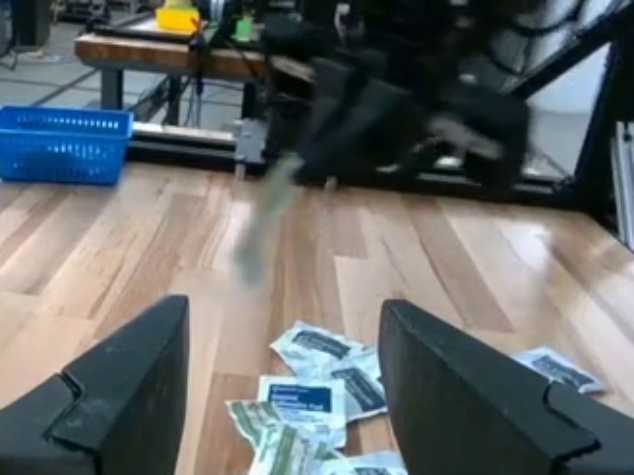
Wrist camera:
In this image, is the spot at pixel column 317, row 4 over 1000mm away from the camera? Yes or no?
Answer: No.
I want to know how far the spot at pixel column 561, row 327 is from the camera. I need it in millimetres.
Answer: 517mm.
Estimate how far the spot at pixel column 596, row 286 lies from the spot at pixel column 203, row 234 in the physical scene. I need it in millimetres.
Answer: 359mm.
